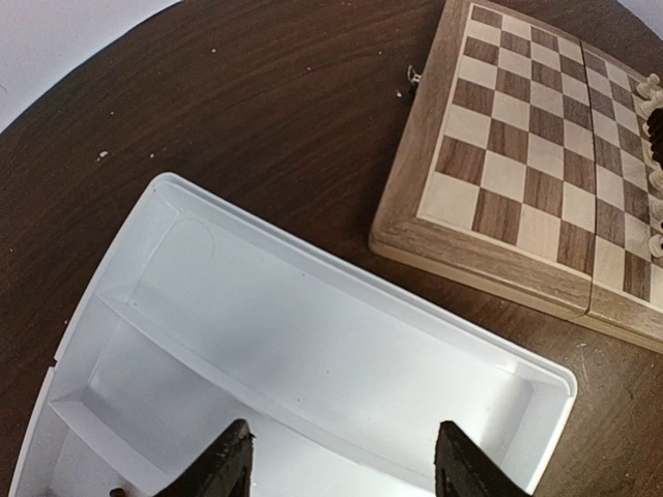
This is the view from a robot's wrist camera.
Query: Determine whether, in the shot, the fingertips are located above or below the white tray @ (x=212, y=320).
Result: Below.
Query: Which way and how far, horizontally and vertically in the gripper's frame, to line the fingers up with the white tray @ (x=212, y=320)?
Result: Left: 7.9 cm and down: 2.9 cm.
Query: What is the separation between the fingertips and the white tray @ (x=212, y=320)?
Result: Roughly 13.3 cm.
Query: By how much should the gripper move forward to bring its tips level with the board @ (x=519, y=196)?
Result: Roughly 13.4 cm.
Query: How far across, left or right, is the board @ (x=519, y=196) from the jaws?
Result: Right: 11.0 cm.
